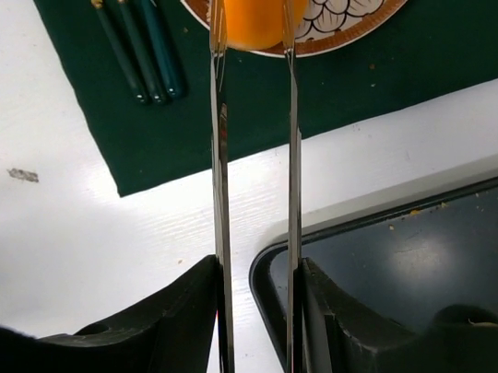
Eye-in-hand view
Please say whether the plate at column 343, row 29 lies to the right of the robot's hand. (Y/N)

Y

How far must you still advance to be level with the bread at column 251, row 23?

Approximately 15.8 cm

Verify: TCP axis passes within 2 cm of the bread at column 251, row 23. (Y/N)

N

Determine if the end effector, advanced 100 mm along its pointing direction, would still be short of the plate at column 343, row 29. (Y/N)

Y

